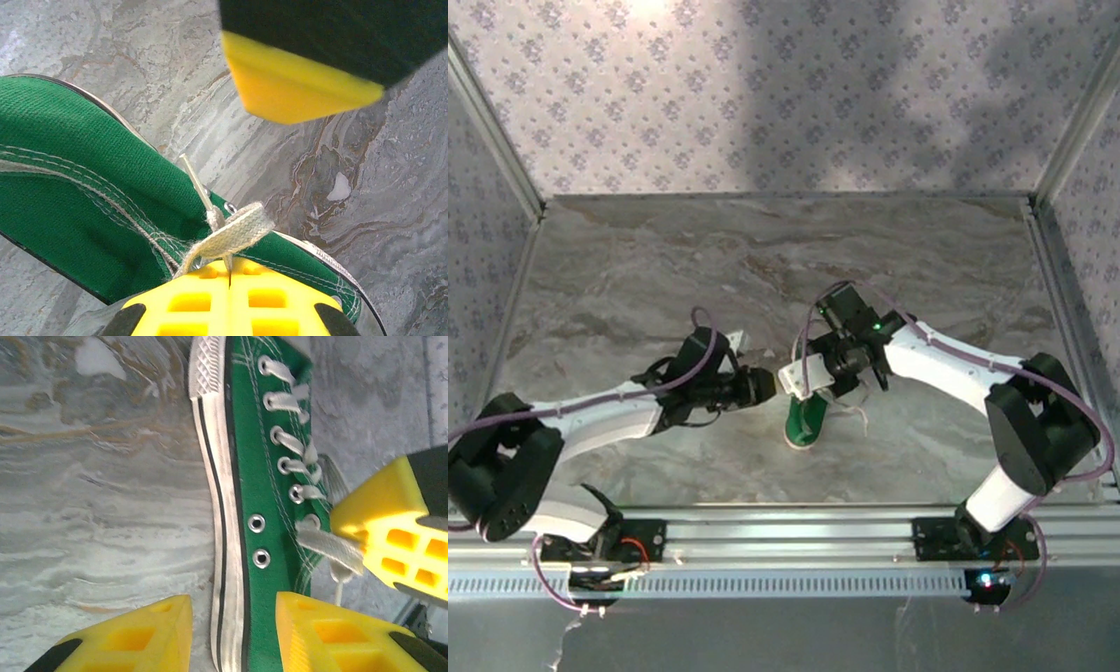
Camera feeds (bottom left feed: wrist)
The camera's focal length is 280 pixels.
Q1. Tell me if the tool tip is pointed at the sneaker at pixel (256, 469) with no more than 1.5 centimeters of miss. (Y/N)
A1. N

Q2. Ignoring left-right and up-down, how far ahead of the fingers along the approach axis is the sneaker at pixel (256, 469) (centimeters)?
A2. About 6.4 centimeters

